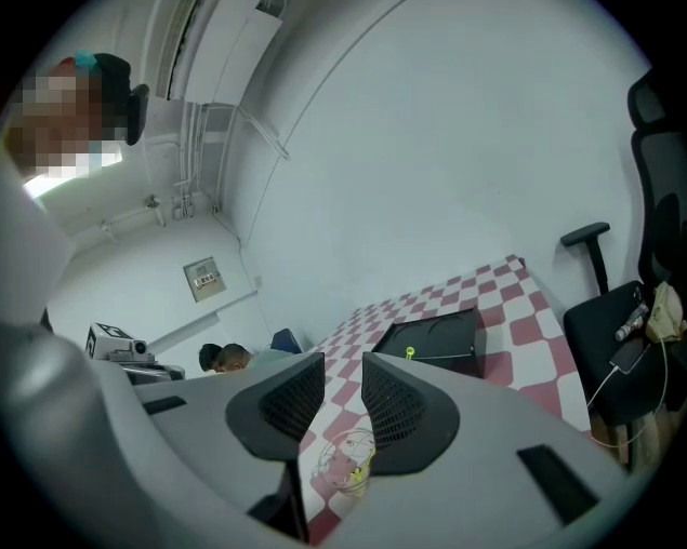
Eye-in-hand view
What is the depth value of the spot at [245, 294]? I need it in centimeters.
~219.0 centimeters
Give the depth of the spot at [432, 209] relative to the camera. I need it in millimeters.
~649 millimeters
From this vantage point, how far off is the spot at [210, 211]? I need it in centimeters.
~215.8 centimeters
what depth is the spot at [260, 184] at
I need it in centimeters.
~141.4 centimeters
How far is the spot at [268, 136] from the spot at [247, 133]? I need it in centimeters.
~56.8 centimeters
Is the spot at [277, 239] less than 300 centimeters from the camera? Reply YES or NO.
YES
